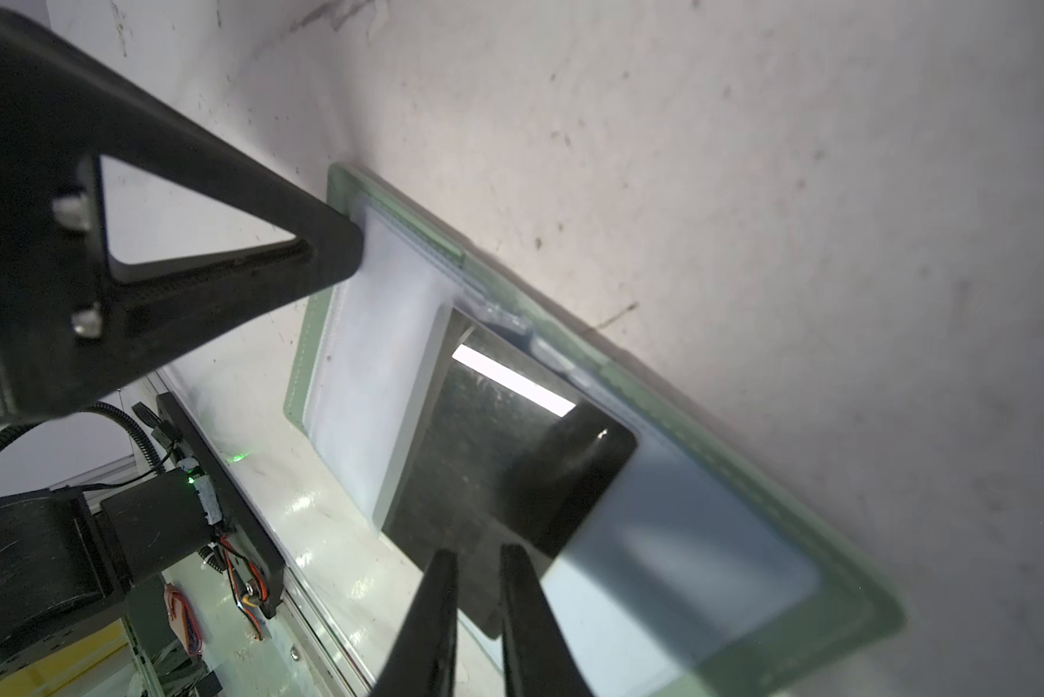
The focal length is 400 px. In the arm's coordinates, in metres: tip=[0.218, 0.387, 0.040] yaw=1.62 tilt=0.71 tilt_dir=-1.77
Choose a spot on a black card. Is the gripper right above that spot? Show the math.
Black card: pixel (484, 463)
Spot straight below the gripper: (521, 522)
Offset right in the picture ≈ -0.013 m
Offset up in the picture ≈ 0.013 m
Picture right, in the arm's axes = (cos(yaw), sin(yaw)) = (cos(1.62), sin(1.62)) = (-0.049, 0.999)
Picture up, in the arm's axes = (-sin(yaw), cos(yaw)) = (-0.999, -0.049)
Move = offset right × picture right + offset up × picture up = -0.013 × (-0.049, 0.999) + 0.013 × (-0.999, -0.049) = (-0.012, -0.014) m
Target = tip + move = (0.218, 0.387) + (-0.012, -0.014) = (0.206, 0.373) m
Length of the move = √((-0.012)² + (-0.014)²) = 0.018 m
Lined up (within 0.02 m)? 0.018 < 0.02, so yes
